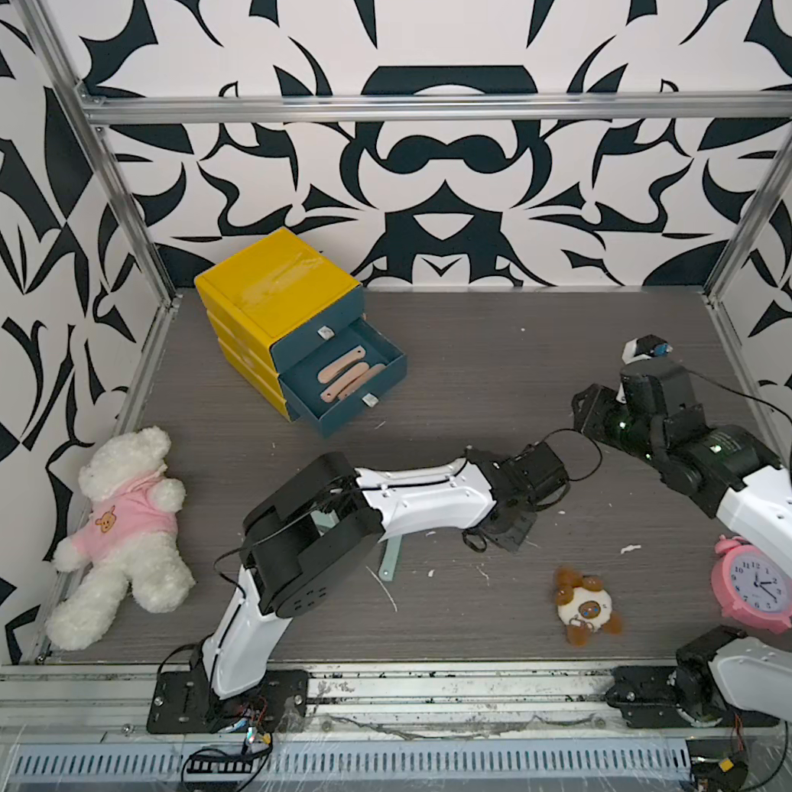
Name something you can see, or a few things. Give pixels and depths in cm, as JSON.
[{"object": "top teal drawer", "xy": [341, 317], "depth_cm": 90.7}, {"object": "yellow drawer cabinet", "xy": [267, 290], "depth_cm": 93.3}, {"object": "brown white plush puppy", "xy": [585, 602], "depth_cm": 80.2}, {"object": "white teddy bear pink shirt", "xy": [105, 454], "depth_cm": 88.1}]
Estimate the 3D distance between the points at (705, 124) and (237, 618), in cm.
102.9
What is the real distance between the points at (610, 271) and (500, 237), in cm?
26.5
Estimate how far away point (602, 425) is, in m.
0.716
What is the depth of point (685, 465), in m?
0.556
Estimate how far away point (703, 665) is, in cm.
65.6
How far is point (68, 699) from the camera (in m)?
0.769
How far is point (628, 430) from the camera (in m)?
0.660
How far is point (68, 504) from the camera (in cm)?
94.3
